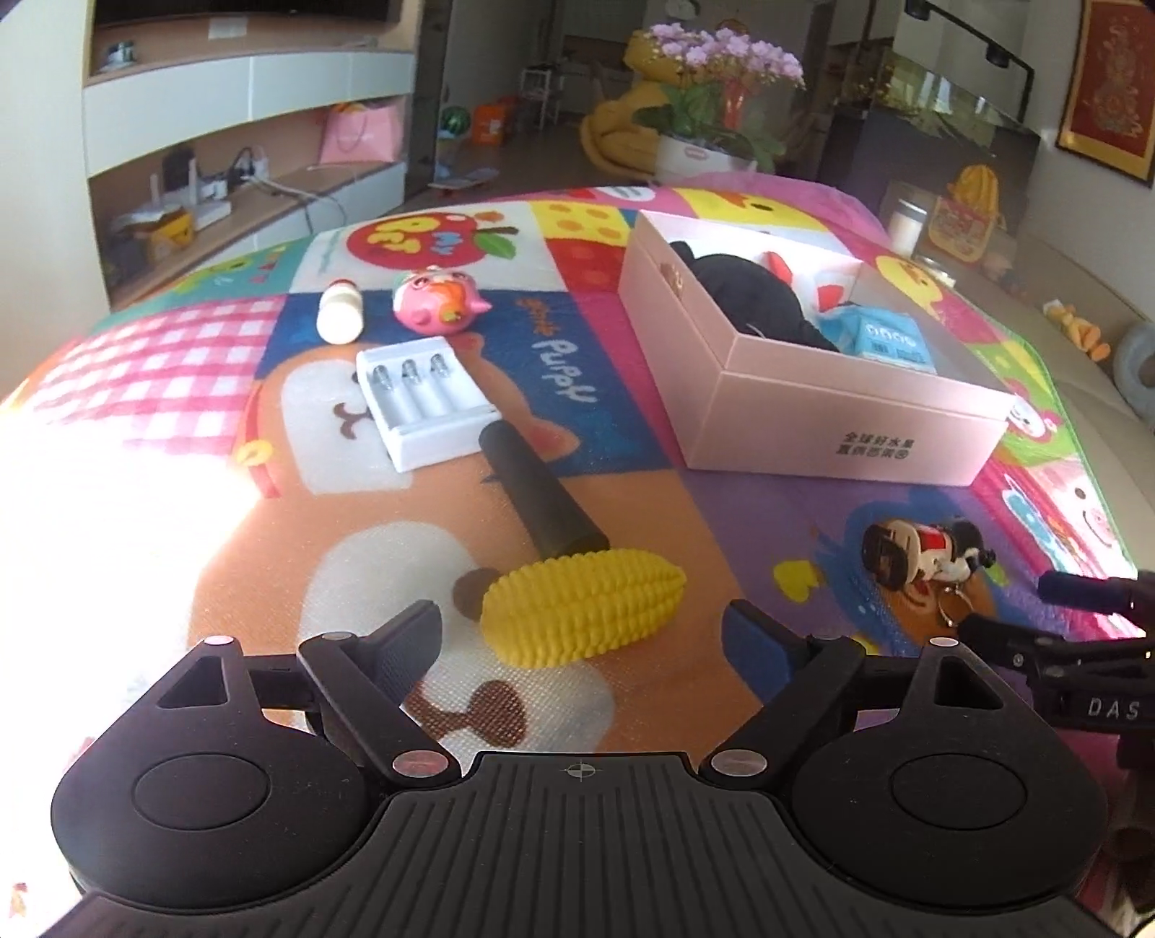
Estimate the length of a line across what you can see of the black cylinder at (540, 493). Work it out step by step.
Physical size: about 2.0 cm
Endpoints: (517, 513), (557, 479)
Size in the image = sqrt((557 - 517)^2 + (513 - 479)^2) = 52 px
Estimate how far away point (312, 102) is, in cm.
124.4
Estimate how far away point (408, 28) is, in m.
1.612
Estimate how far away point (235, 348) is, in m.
0.257
